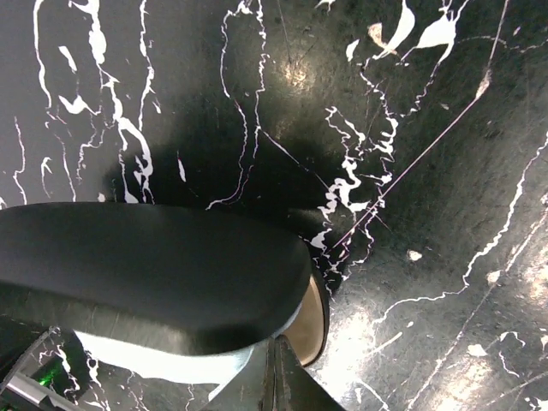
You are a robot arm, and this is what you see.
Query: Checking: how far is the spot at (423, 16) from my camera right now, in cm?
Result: 9.2 cm
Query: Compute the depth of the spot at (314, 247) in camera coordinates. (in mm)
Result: 164 mm
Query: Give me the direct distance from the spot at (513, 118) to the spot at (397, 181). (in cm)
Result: 4.0 cm
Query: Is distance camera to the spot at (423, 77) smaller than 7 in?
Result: yes
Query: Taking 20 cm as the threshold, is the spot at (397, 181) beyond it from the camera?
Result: no
